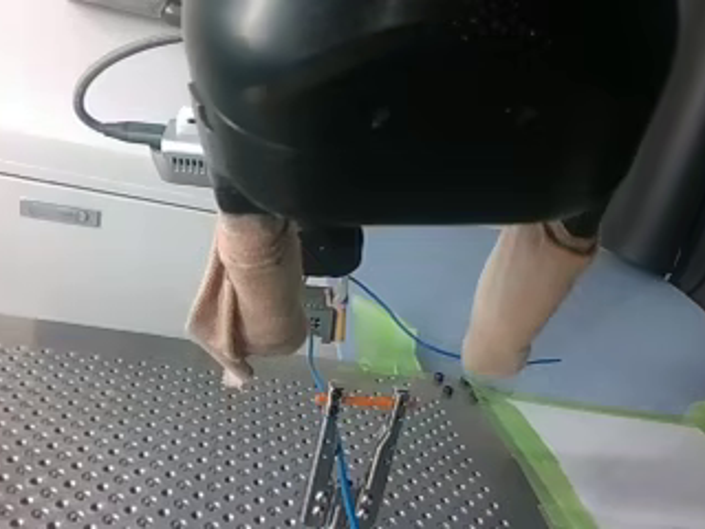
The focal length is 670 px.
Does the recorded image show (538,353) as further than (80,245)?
No

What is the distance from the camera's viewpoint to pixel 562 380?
2.612ft

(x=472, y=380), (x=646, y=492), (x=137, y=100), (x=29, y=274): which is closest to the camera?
(x=646, y=492)

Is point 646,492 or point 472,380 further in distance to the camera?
point 472,380

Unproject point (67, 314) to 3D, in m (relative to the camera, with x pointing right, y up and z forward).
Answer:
(-0.453, -0.079, 1.064)

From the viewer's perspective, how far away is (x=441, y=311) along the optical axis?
2.963 ft

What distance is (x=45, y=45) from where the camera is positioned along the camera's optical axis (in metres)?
1.119

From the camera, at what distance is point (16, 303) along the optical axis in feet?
3.427

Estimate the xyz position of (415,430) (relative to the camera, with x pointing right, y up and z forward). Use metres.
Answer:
(0.056, -0.148, 0.591)

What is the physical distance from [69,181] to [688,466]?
898 mm

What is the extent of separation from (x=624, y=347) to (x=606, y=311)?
0.107 metres

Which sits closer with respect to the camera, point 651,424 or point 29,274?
point 651,424

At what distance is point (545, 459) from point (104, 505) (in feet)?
1.244

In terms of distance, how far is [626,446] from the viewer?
67.7 cm

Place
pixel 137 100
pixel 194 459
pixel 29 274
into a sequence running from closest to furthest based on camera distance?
pixel 194 459, pixel 29 274, pixel 137 100

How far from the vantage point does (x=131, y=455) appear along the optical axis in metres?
0.464

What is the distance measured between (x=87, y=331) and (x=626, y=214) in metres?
0.985

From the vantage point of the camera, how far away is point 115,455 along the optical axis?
0.460 m

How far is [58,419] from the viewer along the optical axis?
0.485m

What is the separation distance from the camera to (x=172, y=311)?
109.1 cm

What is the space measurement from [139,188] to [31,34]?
0.332 meters

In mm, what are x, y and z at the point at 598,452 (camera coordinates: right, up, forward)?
(238, -183, 646)

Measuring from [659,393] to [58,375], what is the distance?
0.685 meters
